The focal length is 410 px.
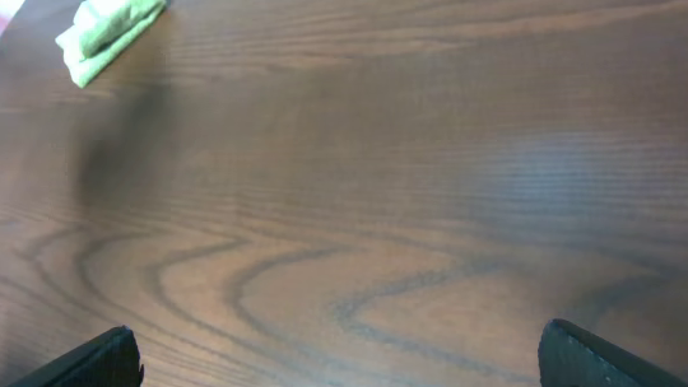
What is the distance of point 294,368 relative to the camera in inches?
10.80

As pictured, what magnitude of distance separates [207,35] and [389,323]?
16.27 inches

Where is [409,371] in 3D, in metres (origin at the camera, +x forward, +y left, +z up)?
(0.246, -0.039, -0.107)

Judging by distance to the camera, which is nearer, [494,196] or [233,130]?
[494,196]

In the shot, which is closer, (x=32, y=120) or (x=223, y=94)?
(x=223, y=94)

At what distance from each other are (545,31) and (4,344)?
1.889 ft

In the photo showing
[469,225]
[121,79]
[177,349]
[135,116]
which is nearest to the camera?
[469,225]

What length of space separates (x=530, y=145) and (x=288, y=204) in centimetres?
18.4

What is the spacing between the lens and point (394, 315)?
0.27 metres

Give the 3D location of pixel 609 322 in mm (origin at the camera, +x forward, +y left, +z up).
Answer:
(219, -140, -68)

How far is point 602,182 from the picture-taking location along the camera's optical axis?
25.1 cm

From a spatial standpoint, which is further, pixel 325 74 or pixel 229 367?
pixel 325 74

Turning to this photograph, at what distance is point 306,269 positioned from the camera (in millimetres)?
305

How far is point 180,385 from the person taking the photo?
0.993 feet

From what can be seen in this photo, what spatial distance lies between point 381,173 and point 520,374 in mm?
161

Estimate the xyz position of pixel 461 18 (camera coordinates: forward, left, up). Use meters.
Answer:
(0.351, -0.098, 0.146)

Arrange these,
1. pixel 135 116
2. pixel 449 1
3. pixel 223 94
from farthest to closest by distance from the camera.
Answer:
pixel 135 116 > pixel 223 94 > pixel 449 1

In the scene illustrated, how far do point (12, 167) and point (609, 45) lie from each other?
27.69 inches

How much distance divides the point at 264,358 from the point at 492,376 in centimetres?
15.1

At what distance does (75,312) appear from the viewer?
0.38 meters

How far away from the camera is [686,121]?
9.77 inches

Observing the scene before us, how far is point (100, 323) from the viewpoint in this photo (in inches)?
14.28

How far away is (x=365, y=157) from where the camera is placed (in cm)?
32.8
